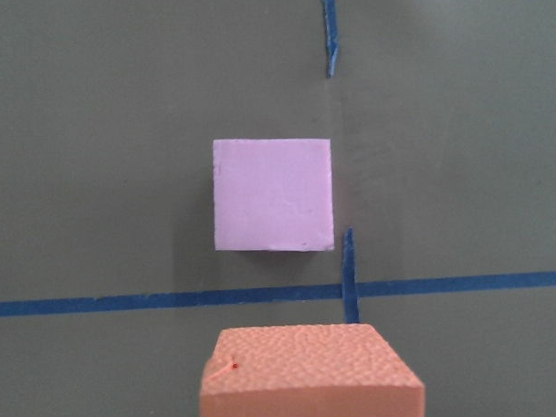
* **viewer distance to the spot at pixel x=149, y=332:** 27.4 centimetres
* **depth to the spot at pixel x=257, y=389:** 10.7 centimetres
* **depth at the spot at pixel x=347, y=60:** 28.9 centimetres
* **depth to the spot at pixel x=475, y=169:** 28.5 centimetres
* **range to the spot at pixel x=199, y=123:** 28.4 centimetres
